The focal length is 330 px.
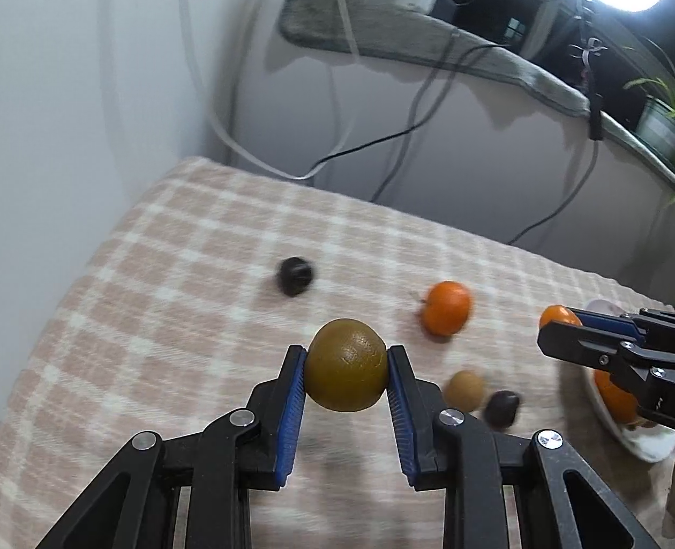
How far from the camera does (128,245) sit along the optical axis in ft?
0.677

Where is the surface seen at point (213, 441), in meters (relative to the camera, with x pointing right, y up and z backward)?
(-0.030, -0.040, -0.068)

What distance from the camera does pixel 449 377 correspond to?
7.88 inches

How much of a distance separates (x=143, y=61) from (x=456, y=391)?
31.3 cm

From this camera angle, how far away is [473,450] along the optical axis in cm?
6.4

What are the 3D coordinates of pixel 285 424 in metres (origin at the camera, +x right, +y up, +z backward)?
(-0.014, -0.039, -0.079)

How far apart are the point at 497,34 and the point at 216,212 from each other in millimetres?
1169

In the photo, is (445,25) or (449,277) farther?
(445,25)

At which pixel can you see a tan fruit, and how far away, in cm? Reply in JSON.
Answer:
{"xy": [466, 388], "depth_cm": 17.6}

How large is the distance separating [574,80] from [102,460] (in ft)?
2.108

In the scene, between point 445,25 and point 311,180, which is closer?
point 445,25

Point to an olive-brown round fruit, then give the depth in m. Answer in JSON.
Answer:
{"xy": [345, 364], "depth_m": 0.104}

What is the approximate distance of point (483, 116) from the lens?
1.237 feet

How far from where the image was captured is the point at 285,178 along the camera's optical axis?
18.80 inches

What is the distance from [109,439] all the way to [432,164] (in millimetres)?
473

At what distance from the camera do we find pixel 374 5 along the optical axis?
0.954 ft

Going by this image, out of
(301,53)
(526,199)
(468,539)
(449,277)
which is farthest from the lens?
(526,199)

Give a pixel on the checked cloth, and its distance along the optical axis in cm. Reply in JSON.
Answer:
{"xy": [165, 301], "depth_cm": 18.7}

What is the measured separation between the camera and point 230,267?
22.0 centimetres

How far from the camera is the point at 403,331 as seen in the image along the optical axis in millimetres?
219
